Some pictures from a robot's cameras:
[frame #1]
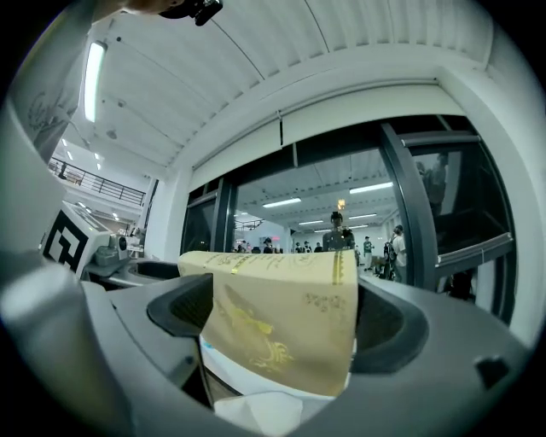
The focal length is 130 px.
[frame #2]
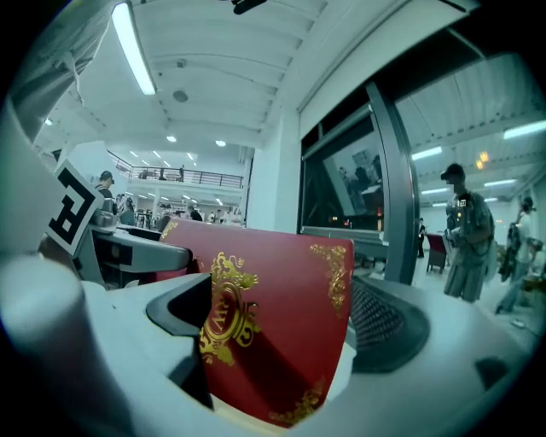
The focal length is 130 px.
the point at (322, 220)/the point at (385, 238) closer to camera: point at (385, 238)
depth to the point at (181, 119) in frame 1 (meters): 1.28
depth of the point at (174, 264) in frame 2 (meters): 0.10
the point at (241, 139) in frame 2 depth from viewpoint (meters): 2.15
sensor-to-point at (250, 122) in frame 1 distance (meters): 1.24
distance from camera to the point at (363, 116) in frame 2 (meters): 0.58
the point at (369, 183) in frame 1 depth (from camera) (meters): 2.76
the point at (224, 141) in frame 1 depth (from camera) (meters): 1.48
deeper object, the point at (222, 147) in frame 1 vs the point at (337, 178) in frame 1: point at (337, 178) in frame 1
